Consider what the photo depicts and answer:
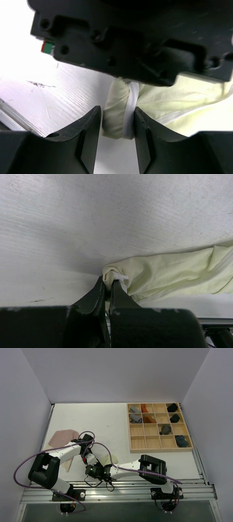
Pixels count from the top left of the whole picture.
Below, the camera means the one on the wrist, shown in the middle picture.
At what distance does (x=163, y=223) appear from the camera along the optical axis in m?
0.114

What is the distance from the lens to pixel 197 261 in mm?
152

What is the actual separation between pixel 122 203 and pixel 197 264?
0.367 ft

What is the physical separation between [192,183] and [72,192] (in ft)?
0.257

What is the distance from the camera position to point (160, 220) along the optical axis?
11.2 cm

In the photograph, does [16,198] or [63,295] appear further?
[63,295]

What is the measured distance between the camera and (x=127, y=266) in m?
0.143

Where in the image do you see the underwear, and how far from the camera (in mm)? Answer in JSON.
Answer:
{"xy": [170, 271], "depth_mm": 155}

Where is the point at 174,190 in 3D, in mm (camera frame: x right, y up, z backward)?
(40, 49, -95)

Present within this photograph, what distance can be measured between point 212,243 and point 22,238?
0.171 m

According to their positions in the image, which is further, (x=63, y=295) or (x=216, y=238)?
(x=63, y=295)

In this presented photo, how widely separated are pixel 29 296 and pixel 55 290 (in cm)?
3.1

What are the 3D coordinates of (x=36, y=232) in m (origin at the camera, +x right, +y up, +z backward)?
(-0.057, 0.022, -0.103)

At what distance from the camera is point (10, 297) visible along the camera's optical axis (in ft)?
0.519

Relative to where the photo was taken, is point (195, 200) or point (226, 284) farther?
point (226, 284)

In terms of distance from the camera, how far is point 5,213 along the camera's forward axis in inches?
3.53

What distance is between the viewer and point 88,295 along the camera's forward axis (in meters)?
0.094

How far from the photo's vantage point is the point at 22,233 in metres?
0.102
